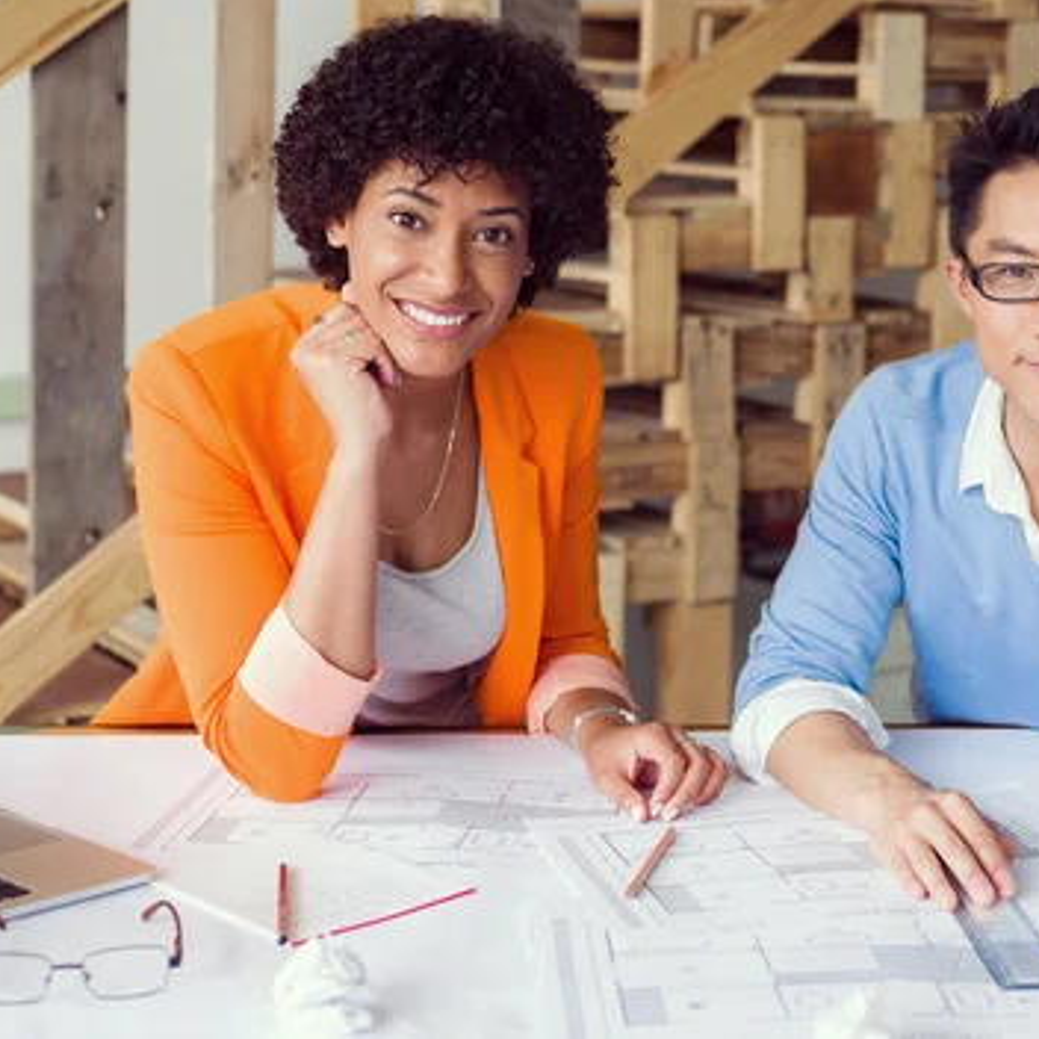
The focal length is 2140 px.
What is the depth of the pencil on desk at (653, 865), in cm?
165.0
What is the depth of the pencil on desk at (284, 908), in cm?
153.4
